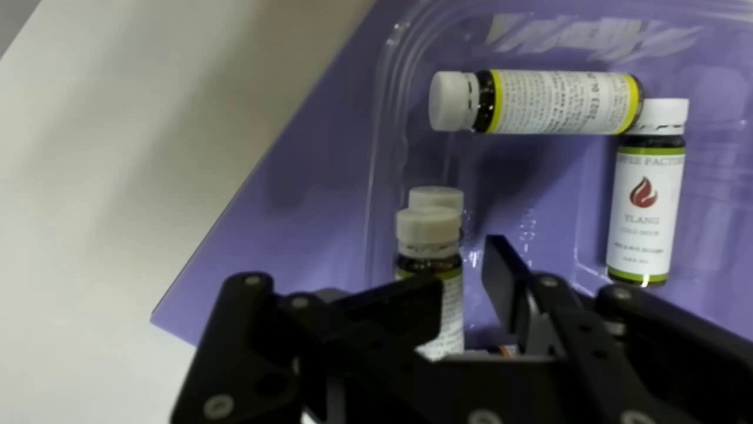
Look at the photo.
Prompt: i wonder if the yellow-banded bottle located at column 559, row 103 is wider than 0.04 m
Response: no

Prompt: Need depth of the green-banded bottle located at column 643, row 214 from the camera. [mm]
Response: In camera coordinates, the green-banded bottle located at column 643, row 214 has a depth of 184 mm.

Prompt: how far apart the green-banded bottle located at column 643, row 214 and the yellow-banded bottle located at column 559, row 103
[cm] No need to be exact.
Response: The distance of the green-banded bottle located at column 643, row 214 from the yellow-banded bottle located at column 559, row 103 is about 6 cm.

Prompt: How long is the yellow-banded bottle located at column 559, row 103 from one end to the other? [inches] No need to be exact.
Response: Along its longest axis, the yellow-banded bottle located at column 559, row 103 measures 3 in.

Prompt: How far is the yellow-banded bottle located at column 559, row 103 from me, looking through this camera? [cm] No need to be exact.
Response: The yellow-banded bottle located at column 559, row 103 is at a depth of 16 cm.

